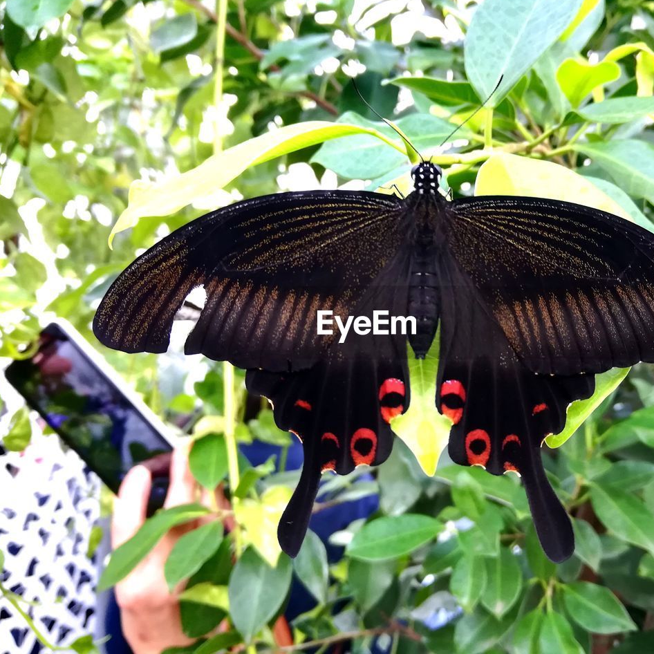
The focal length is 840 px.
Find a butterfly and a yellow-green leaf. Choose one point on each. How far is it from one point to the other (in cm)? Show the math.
Butterfly: at (425, 272), depth ~ 16.9 cm
Yellow-green leaf: at (231, 169), depth ~ 13.3 cm
Difference across the image ~ 3.4 cm
Depth difference = 16.9 - 13.3 = 3.6 cm
Straight-line distance = sqrt(difference across the image**2 + depth difference**2) = sqrt(3.4**2 + 3.6**2) = 5.0 cm
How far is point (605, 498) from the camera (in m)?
0.242
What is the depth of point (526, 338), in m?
0.163
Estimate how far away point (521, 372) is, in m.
0.168
